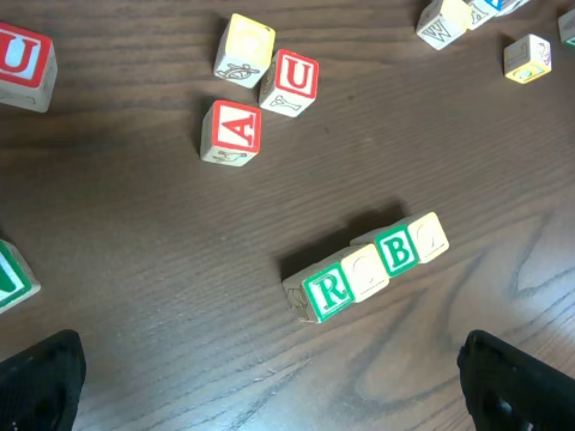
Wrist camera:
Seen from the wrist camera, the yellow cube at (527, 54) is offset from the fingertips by 0.25 m right.
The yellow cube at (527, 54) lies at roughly 0.37 m from the camera.
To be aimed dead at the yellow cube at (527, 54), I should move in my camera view up.
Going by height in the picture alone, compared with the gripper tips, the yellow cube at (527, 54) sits higher.
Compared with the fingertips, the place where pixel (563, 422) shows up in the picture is lower.
